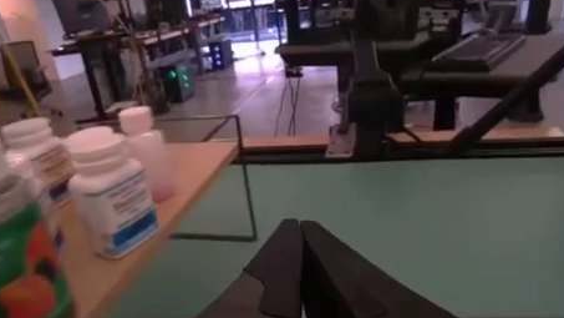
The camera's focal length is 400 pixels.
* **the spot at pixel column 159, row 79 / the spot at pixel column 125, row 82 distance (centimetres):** 43
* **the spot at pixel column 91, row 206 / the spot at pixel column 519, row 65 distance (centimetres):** 109
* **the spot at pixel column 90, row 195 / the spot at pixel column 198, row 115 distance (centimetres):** 418
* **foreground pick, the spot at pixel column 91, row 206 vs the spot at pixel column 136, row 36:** spot at pixel column 91, row 206
